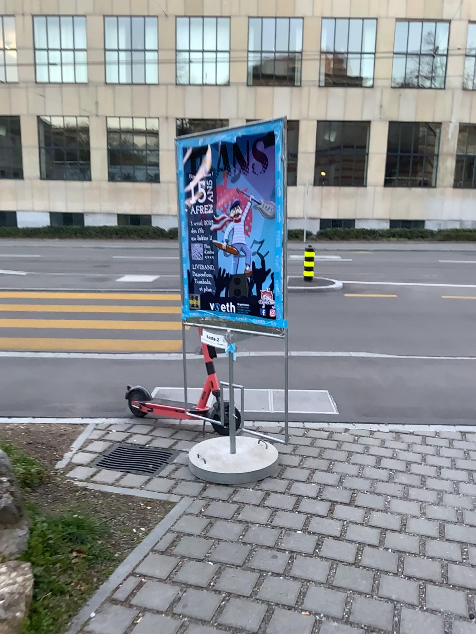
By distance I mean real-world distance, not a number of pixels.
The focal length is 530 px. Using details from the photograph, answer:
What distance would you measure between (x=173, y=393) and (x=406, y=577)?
104 inches

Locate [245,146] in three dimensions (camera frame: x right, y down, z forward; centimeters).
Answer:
(5, -101, 324)

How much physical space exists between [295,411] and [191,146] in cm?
244

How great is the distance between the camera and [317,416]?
15.0 ft

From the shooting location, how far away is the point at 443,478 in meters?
3.38

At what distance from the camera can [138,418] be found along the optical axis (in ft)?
14.9

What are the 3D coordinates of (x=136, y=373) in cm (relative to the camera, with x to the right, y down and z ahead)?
(-89, 56, 464)

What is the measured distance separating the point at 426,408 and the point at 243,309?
7.76 feet

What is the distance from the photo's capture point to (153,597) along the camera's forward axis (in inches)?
88.2

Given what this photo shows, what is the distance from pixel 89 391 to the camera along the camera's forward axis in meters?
4.62

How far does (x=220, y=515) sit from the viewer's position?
9.57ft

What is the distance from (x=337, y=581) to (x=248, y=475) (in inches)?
42.2

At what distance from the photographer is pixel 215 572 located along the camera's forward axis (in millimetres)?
2406

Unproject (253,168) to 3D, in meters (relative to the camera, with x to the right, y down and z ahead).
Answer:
(0.10, -0.87, 3.22)

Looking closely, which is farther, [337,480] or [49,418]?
[49,418]

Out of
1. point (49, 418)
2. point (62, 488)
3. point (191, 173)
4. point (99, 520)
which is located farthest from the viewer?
point (49, 418)

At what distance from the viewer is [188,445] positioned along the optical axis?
3885 millimetres

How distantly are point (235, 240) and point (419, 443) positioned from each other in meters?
2.10

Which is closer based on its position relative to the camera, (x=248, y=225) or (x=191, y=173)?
(x=248, y=225)

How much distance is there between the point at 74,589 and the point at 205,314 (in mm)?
1876

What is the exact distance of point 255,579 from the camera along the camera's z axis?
92.7 inches

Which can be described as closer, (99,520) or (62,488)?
(99,520)

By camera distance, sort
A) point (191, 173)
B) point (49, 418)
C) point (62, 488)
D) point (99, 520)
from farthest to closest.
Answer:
point (49, 418) → point (191, 173) → point (62, 488) → point (99, 520)
